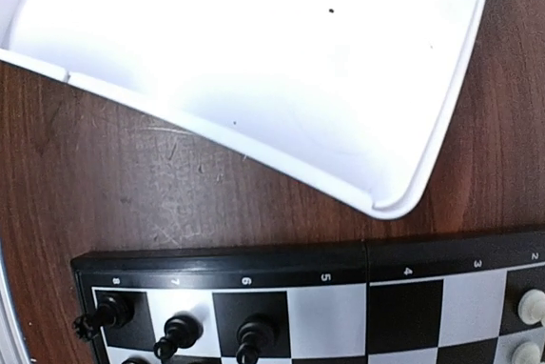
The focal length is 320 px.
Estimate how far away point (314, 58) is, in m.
0.125
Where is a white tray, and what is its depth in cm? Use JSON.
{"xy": [333, 89], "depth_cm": 12.5}
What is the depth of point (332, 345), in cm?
12.6
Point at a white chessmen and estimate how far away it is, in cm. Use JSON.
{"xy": [535, 310], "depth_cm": 10.4}
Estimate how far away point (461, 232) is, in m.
0.125
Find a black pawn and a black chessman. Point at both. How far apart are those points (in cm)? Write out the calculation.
Black pawn: at (257, 333), depth ≈ 12.3 cm
Black chessman: at (113, 313), depth ≈ 13.2 cm
Gap across the image ≈ 6.6 cm
Depth gap = 13.2 - 12.3 = 0.9 cm
Total distance = sqrt(gap across the image^2 + depth gap^2) = sqrt(6.6^2 + 0.9^2) = 6.7 cm
